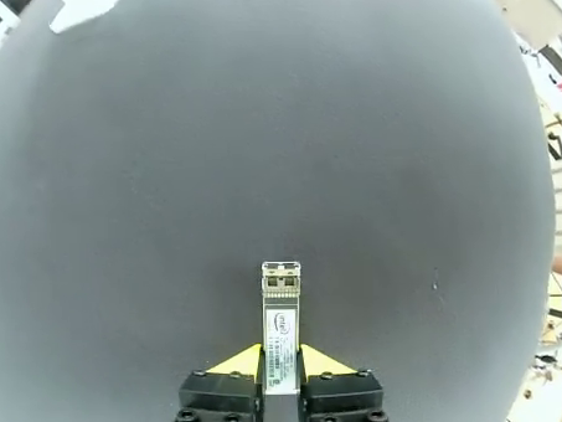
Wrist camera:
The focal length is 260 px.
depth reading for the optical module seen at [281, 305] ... 10.1 centimetres.
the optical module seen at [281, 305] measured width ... 1.4 centimetres.
